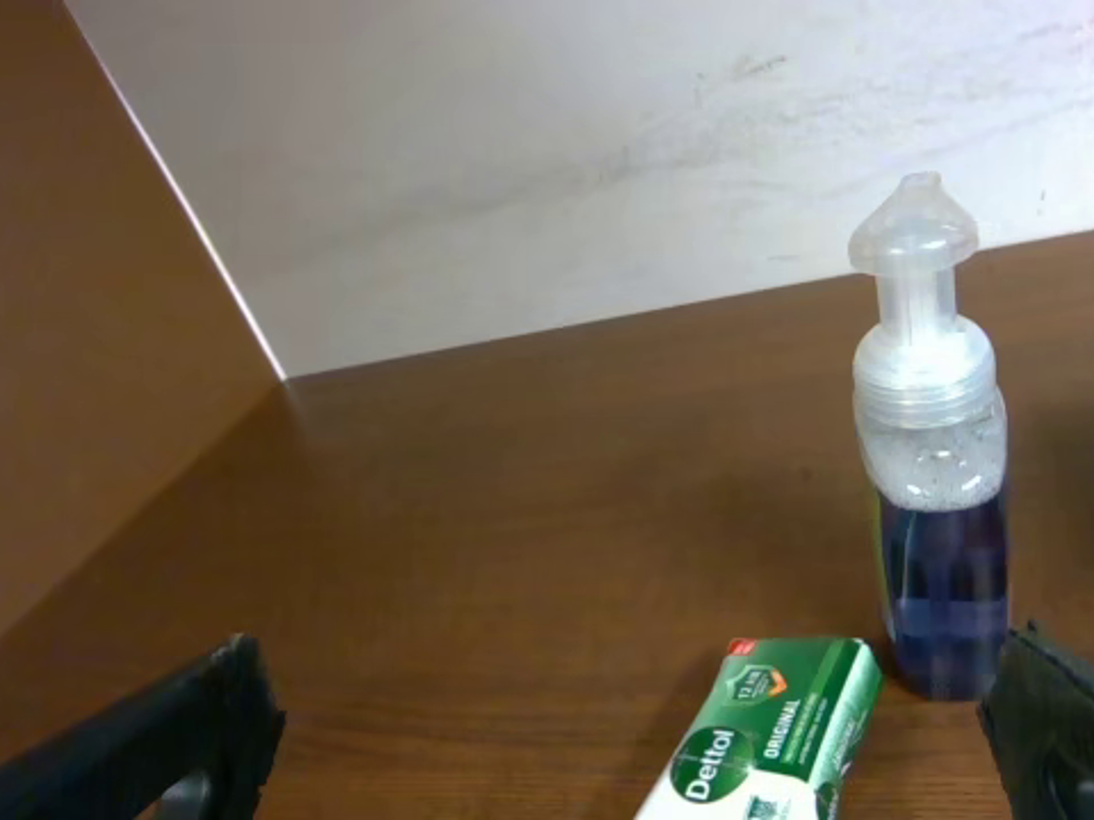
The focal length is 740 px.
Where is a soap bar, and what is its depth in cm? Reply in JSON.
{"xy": [760, 764], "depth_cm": 21.9}
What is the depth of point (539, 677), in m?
0.324
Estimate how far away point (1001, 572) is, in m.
0.235
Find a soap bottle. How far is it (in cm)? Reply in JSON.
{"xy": [926, 395], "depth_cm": 21.7}
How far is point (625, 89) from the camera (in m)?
0.549
